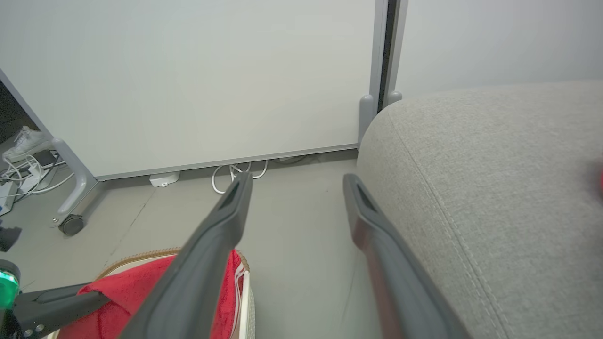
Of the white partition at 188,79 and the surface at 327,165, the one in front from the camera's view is the white partition at 188,79.
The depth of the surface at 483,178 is 0.21 metres.
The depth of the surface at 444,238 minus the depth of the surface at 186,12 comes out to -0.30 metres.
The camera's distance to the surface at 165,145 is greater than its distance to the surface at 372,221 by 0.64 metres.
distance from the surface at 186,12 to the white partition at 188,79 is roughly 0.15 metres
